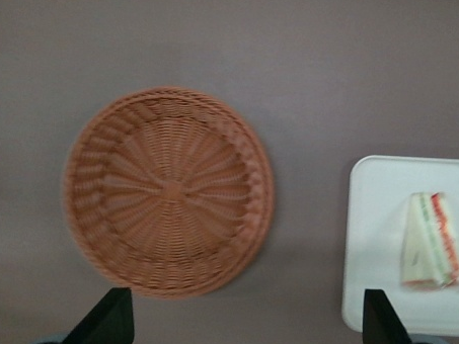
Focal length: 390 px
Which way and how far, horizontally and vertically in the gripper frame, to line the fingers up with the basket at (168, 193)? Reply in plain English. The gripper should go 5.9 inches to the left and 2.1 inches down.
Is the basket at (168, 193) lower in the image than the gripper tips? No.
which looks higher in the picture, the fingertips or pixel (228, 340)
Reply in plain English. The fingertips are higher in the picture.
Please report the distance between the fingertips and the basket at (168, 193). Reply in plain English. Roughly 17.3 inches.
